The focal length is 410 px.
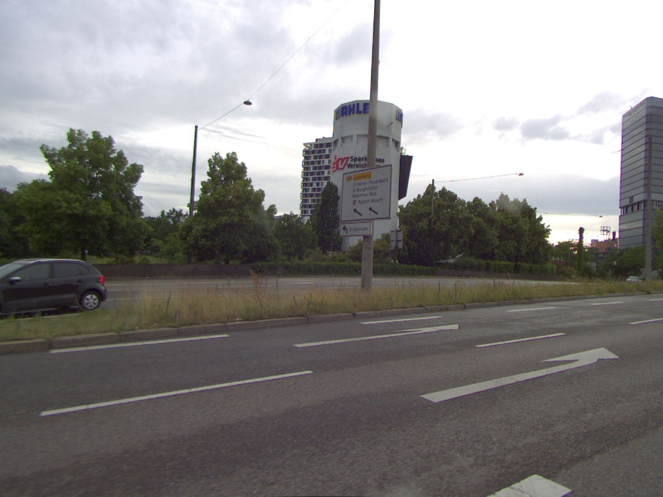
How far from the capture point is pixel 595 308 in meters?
13.1

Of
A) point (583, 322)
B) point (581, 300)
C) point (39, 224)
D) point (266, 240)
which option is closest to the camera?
point (583, 322)

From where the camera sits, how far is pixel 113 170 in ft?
89.5

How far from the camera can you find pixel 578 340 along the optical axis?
7575 mm

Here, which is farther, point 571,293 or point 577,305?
point 571,293

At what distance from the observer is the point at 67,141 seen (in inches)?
1070

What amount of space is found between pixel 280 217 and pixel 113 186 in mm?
49137

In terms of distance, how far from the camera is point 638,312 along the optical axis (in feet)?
39.9

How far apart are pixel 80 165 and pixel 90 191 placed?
267cm

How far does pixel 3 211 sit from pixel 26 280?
88.7m

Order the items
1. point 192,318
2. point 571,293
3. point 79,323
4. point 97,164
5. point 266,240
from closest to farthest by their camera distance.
point 79,323, point 192,318, point 571,293, point 97,164, point 266,240

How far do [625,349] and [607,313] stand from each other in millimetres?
5745

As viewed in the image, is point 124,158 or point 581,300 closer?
point 581,300

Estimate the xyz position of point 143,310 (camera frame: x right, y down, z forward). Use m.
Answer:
(-4.25, 1.35, 9.13)

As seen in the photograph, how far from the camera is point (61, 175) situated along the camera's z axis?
24.8 meters

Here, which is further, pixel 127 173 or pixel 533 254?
pixel 533 254

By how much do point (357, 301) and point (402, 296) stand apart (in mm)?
2093

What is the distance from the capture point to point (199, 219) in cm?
3047

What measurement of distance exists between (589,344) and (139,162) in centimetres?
3064

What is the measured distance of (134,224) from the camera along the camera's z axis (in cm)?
2834

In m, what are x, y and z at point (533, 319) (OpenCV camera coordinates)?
(5.08, 1.71, 10.34)

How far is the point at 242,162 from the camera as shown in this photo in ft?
109

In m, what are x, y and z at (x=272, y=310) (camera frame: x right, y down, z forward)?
(-1.45, 1.47, 10.03)
